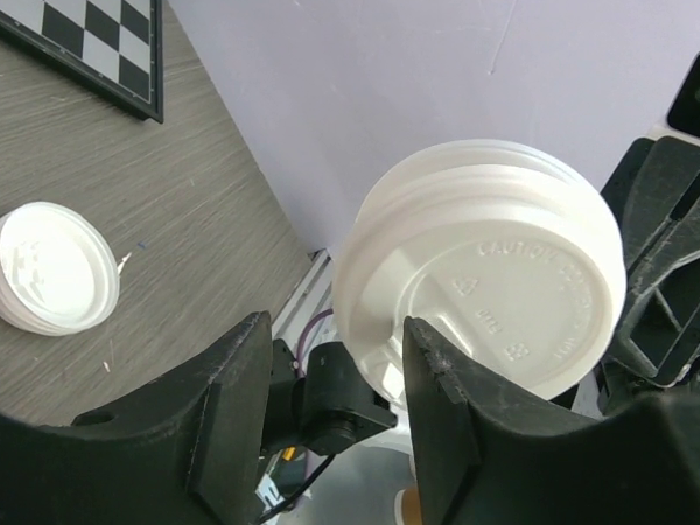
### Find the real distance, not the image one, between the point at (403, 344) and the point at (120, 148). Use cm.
41.0 centimetres.

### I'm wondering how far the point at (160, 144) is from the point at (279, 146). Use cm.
19.3 centimetres.

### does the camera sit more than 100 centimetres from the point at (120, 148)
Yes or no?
No.

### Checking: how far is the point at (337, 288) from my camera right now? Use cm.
15.0 centimetres.

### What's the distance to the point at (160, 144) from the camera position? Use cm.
50.7 centimetres.

